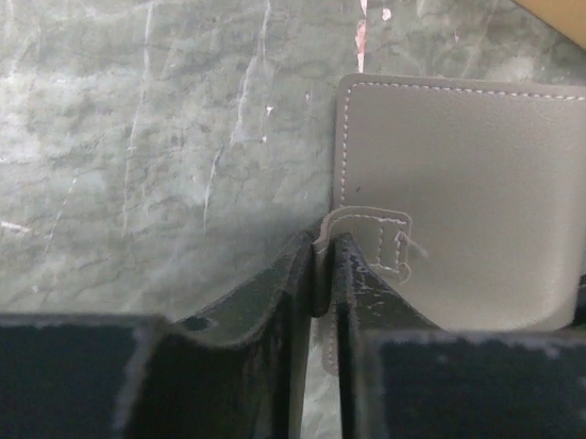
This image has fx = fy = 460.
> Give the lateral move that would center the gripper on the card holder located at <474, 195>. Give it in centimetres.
4.6 centimetres to the right.
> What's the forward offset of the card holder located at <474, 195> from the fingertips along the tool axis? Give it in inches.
0.2 inches.
